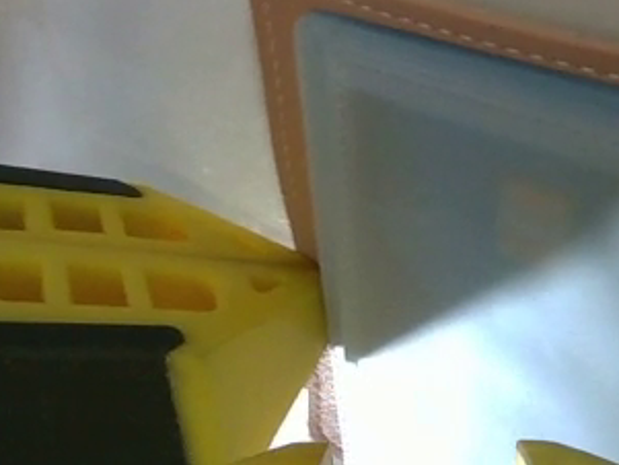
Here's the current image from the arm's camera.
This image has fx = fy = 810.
Input: Please verify whether the lens is less than 5 in from the surface at (601,363).
1: No
2: Yes
Output: 2
Input: Distance of the surface at (175,190) from the lens?
1: 10.8 in
2: 6.6 in
Output: 2
Input: Give me the depth of the surface at (545,1).
1: 5.5 in
2: 3.4 in
Output: 2
Input: camera to the surface at (539,416) distance pls
1: 1.8 in
2: 6.1 in
3: 4.0 in
4: 2.7 in
Output: 3
Input: What's the distance to the surface at (33,431) from the camera position?
1: 2.5 in
2: 4.2 in
Output: 2
Input: Distance of the surface at (496,303) from the lens?
1: 27.7 in
2: 3.9 in
3: 7.5 in
4: 14.4 in
Output: 2
Input: I want to know how far the surface at (144,317) is from the camera.
1: 1.3 in
2: 2.4 in
3: 4.5 in
Output: 3
